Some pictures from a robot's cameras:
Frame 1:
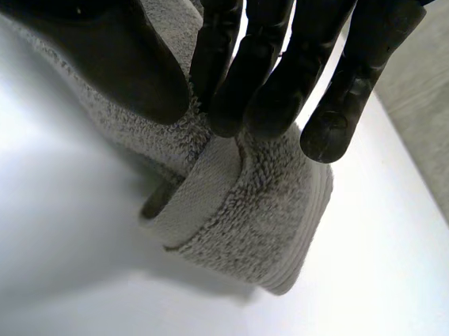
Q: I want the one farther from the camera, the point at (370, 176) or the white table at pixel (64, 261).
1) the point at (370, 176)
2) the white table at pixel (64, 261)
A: 1) the point at (370, 176)
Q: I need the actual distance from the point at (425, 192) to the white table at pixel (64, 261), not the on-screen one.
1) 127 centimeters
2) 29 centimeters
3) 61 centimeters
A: 3) 61 centimeters
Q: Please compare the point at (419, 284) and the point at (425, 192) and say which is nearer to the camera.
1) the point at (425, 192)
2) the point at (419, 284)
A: 2) the point at (419, 284)
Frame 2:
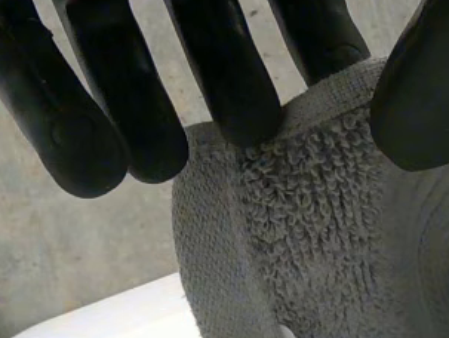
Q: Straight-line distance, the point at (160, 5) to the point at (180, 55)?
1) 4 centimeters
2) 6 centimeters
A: 2) 6 centimeters
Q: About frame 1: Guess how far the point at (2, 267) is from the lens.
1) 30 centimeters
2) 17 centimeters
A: 2) 17 centimeters
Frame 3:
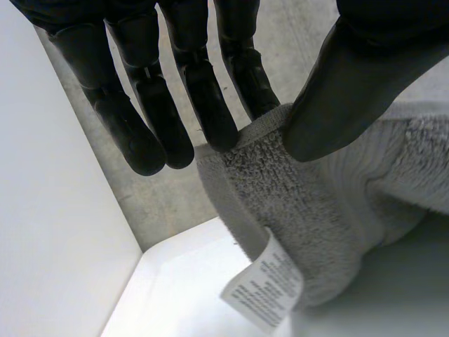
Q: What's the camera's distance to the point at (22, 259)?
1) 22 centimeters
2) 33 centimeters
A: 2) 33 centimeters
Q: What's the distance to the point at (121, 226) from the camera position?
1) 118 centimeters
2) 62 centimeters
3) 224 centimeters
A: 2) 62 centimeters
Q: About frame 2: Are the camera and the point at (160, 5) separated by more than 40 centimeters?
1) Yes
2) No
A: 1) Yes
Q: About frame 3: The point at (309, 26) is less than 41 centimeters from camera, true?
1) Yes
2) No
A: 2) No
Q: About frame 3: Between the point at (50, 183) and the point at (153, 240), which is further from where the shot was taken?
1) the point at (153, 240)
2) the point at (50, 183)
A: 1) the point at (153, 240)
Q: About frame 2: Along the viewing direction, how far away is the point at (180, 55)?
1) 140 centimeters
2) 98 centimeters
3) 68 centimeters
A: 3) 68 centimeters
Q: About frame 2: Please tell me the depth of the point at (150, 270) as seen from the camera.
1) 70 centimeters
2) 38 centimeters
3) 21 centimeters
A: 1) 70 centimeters
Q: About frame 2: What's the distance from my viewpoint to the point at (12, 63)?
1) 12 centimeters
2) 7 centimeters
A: 1) 12 centimeters
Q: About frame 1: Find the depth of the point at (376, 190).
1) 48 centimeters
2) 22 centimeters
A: 1) 48 centimeters
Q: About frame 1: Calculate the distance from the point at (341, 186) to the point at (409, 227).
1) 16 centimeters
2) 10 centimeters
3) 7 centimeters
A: 1) 16 centimeters
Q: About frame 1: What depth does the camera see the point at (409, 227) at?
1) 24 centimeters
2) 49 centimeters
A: 2) 49 centimeters
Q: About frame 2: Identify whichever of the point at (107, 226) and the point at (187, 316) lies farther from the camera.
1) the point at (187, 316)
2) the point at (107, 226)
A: 2) the point at (107, 226)
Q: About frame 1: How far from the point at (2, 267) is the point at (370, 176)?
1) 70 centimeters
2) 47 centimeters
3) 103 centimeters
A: 2) 47 centimeters
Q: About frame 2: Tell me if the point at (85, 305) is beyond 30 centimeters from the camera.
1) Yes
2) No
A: 1) Yes
